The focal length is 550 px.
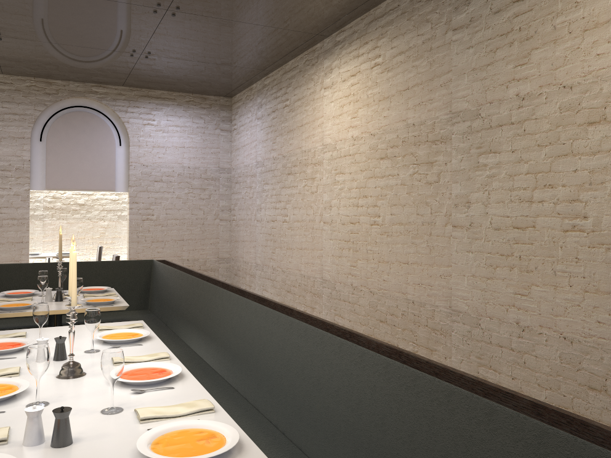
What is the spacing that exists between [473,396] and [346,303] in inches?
202

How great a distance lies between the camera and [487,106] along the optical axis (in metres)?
4.52

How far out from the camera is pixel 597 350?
12.0 ft

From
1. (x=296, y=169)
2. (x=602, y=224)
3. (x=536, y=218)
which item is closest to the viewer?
(x=602, y=224)

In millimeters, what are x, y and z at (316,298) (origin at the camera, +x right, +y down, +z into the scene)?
(154, 942, 7416)

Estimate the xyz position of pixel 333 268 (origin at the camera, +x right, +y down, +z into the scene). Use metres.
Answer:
(0.36, 0.50, 6.98)

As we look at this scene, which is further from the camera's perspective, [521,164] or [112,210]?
[112,210]

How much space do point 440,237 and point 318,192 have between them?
2.57 meters

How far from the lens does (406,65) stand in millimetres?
5535

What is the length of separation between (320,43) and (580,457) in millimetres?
6740

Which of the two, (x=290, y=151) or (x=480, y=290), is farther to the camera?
(x=290, y=151)

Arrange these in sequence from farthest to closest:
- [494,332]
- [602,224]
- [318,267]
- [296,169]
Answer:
[296,169] → [318,267] → [494,332] → [602,224]

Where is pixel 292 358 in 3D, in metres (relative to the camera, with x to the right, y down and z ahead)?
(-0.06, 0.63, 2.67)

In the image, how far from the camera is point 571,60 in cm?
379

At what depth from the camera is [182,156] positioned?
1040 centimetres

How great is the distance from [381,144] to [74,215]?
24.5 ft

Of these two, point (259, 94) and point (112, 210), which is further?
point (112, 210)

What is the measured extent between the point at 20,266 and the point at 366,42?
4.49 meters

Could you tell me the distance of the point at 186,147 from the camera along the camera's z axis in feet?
34.2

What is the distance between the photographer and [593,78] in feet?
11.9

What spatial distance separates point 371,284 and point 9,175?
6.63m

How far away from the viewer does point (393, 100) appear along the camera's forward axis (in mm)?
5747

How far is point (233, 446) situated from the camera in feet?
5.61
